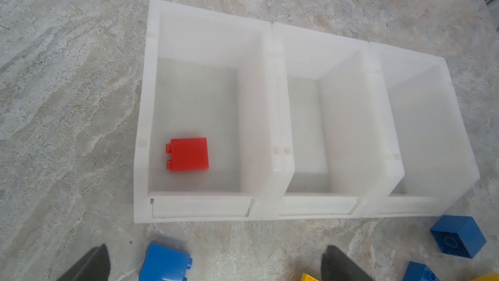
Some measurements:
Starting at the blue lego at column 455, row 231 in the picture, which direction, right or left, leads horizontally to the red lego at column 188, row 150?
=> left
Leave the rightmost of the two items and take the other. Which one gets taken, the blue lego at column 455, row 231 or the red lego at column 188, row 150?
=> the red lego
Once the picture is rotated 180 degrees, which would have the smaller top-origin y pixel value, the blue lego at column 455, row 231 or the red lego at column 188, row 150?
=> the blue lego
